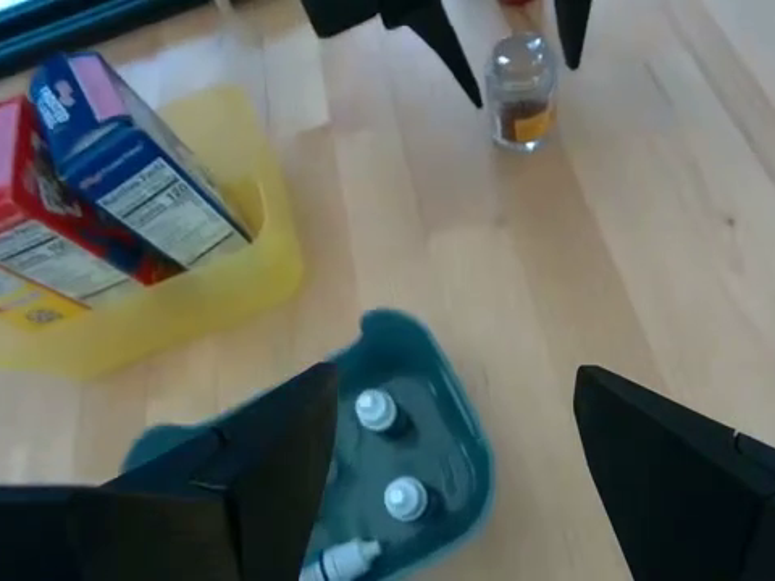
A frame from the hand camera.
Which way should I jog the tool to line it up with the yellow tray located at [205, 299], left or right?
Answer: Left, judging by the image.
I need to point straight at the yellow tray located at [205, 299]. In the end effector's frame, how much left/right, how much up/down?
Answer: Shift 12.2 centimetres to the left and 4.5 centimetres down.
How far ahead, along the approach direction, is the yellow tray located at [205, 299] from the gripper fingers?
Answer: Approx. 17.3 centimetres.
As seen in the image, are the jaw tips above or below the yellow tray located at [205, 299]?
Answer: The jaw tips appear below the yellow tray located at [205, 299] in the image.
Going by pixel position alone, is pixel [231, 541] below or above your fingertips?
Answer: Pixel [231, 541] appears below the fingertips in the photo.
